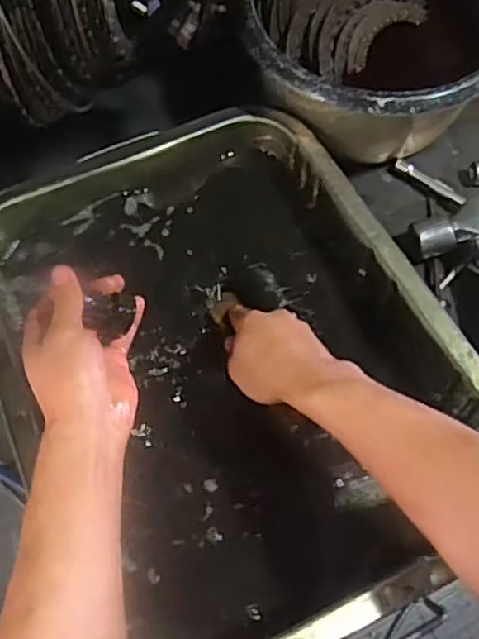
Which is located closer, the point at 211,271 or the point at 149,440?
the point at 149,440

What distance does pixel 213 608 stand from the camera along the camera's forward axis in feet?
1.726

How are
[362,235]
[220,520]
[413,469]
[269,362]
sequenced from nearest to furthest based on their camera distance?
[413,469] → [269,362] → [220,520] → [362,235]

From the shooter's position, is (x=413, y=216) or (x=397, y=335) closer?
(x=397, y=335)

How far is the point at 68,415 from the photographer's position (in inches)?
16.87

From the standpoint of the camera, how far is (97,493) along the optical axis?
1.361 feet

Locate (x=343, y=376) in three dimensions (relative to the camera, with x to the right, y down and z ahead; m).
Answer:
(0.074, 0.041, 0.468)

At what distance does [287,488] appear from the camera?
0.560 m

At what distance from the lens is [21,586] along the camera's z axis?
0.376 metres

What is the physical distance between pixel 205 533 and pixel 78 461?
0.589ft

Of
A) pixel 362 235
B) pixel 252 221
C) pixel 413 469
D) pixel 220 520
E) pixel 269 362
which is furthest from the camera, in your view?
pixel 252 221

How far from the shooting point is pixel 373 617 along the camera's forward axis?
0.456 meters

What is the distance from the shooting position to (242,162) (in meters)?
0.714

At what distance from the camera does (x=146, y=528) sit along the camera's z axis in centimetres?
54.9

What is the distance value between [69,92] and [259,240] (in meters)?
0.235

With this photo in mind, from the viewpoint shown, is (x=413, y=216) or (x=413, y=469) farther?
(x=413, y=216)

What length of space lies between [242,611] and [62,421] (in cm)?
22.7

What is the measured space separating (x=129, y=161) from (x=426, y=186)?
13.22 inches

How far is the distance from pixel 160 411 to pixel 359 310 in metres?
0.213

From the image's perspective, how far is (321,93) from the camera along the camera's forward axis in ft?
2.115

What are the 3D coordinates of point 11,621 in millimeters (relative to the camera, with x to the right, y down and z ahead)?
(-129, 170, 363)

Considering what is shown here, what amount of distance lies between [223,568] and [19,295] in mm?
332

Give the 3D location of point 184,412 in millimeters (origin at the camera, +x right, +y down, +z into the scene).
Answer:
(-50, 85, 594)
